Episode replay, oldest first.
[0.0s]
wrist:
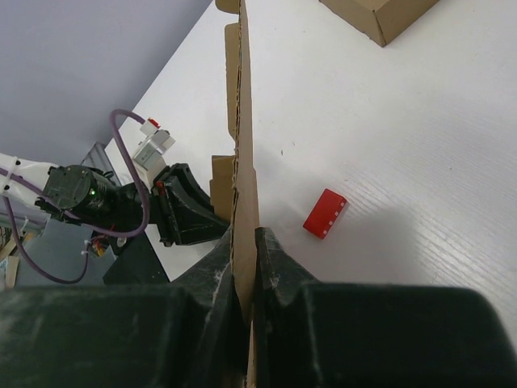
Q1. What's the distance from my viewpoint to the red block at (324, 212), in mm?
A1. 394

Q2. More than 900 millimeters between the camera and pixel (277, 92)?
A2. No

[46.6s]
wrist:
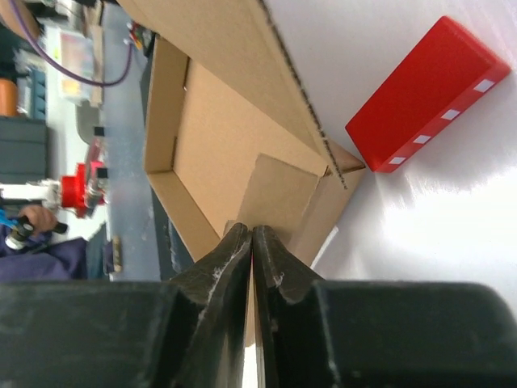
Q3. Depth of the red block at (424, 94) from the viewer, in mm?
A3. 119

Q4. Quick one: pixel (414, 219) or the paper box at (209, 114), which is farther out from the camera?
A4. paper box at (209, 114)

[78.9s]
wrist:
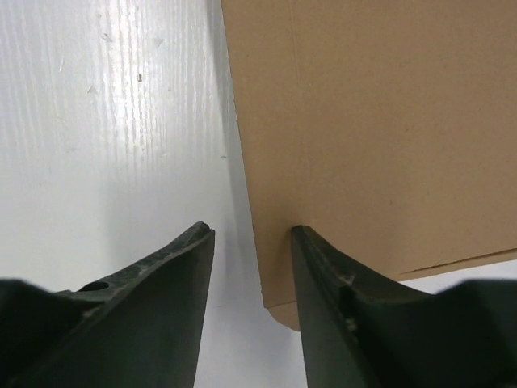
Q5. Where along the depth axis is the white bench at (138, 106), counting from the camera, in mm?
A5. 178

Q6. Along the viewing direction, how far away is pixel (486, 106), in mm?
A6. 161

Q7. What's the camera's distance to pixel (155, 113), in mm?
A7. 180

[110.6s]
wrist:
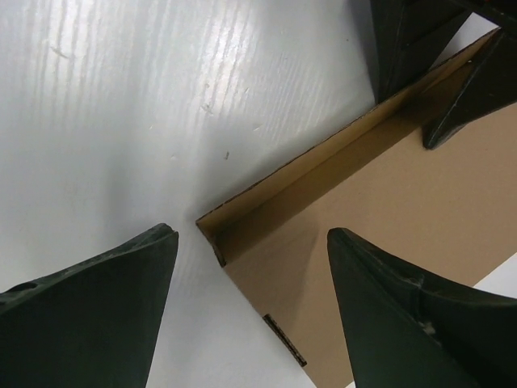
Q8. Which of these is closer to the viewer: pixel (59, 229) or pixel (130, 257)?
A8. pixel (130, 257)

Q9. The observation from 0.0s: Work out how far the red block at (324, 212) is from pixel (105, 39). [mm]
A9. 692

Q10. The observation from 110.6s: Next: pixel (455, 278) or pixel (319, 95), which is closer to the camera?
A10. pixel (319, 95)

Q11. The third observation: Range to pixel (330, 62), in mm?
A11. 146

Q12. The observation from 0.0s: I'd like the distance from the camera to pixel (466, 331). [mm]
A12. 31

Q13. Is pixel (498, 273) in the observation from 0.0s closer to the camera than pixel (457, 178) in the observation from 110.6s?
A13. No

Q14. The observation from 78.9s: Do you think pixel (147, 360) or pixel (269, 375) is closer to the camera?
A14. pixel (147, 360)

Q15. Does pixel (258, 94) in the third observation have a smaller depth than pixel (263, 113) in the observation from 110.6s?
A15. Yes

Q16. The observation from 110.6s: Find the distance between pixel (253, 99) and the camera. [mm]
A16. 170

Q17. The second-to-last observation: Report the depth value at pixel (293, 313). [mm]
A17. 167

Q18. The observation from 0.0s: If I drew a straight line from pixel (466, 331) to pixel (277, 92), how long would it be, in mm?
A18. 537

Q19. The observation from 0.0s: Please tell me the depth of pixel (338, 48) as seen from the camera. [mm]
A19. 493

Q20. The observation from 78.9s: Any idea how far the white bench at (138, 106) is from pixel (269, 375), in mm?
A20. 192

